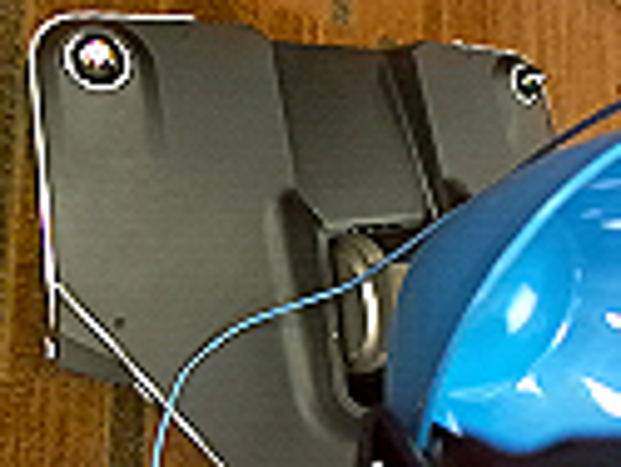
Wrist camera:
Question: Range to pixel (176, 91) in mm? Answer in a sentence.
Answer: Pixel (176, 91) is at a depth of 433mm.

Question: Figure out whether pixel (424, 86) or pixel (340, 404) is nearer the camera. Answer in a sentence.
Answer: Between pixel (340, 404) and pixel (424, 86), the one more in the foreground is pixel (340, 404).

Question: Need depth of pixel (111, 310) from the camera. Use mm. Answer in a sentence.
Answer: The depth of pixel (111, 310) is 375mm.

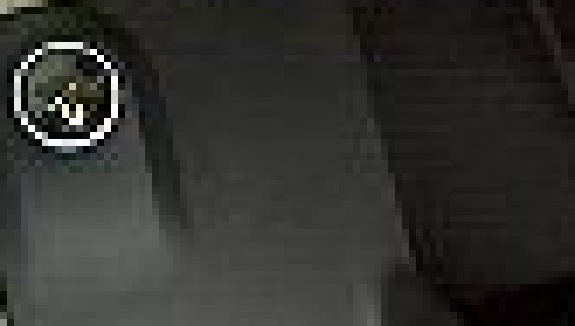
Question: Range to pixel (51, 58) in mm? Answer in a sentence.
Answer: Pixel (51, 58) is at a depth of 305mm.

Question: Figure out whether pixel (176, 38) or pixel (564, 273) is nearer the camera. Answer in a sentence.
Answer: Between pixel (564, 273) and pixel (176, 38), the one more in the foreground is pixel (176, 38).

Question: Need depth of pixel (162, 58) from the camera. Use mm. Answer in a sentence.
Answer: The depth of pixel (162, 58) is 337mm.

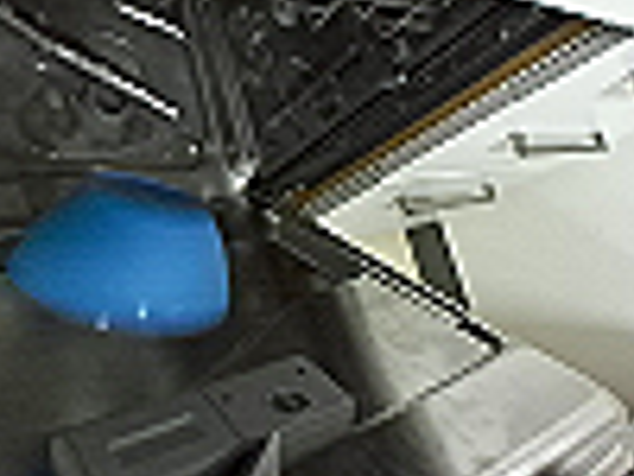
Question: Range to pixel (618, 136) in mm? Answer in a sentence.
Answer: Pixel (618, 136) is at a depth of 946mm.

Question: Figure out whether pixel (592, 66) or pixel (370, 199) is nearer the camera. Answer in a sentence.
Answer: Between pixel (370, 199) and pixel (592, 66), the one more in the foreground is pixel (592, 66).

Question: Need depth of pixel (320, 377) from the camera. Use mm. Answer in a sentence.
Answer: The depth of pixel (320, 377) is 478mm.

